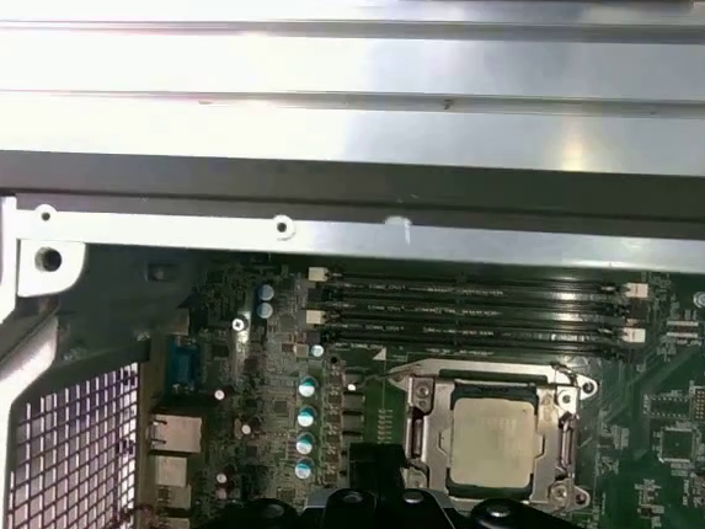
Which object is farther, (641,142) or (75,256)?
(641,142)

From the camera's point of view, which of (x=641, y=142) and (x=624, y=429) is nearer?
(x=624, y=429)

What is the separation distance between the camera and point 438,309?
24.6cm

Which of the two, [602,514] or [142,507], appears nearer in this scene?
[142,507]

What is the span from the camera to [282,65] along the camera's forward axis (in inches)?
10.55

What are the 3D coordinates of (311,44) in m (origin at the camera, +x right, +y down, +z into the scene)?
(-0.022, -0.120, 0.268)

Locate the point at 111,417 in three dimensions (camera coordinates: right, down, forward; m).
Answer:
(-0.098, 0.062, 0.194)

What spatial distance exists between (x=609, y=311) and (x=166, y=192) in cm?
21.7

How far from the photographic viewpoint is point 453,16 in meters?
0.269

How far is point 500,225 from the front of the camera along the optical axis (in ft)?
0.318

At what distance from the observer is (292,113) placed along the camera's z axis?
0.273 meters

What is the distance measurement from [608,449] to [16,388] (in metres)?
0.254

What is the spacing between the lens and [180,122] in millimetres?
269

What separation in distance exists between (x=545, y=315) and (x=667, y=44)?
164 mm

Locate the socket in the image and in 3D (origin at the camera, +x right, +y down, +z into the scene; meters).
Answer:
(493, 436), at (0.069, 0.084, 0.237)

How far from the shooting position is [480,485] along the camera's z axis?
237mm

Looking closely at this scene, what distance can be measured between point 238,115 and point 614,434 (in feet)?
0.850

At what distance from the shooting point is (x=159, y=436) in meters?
0.223

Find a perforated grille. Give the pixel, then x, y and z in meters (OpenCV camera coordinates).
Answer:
(76,470), at (-0.100, 0.075, 0.171)
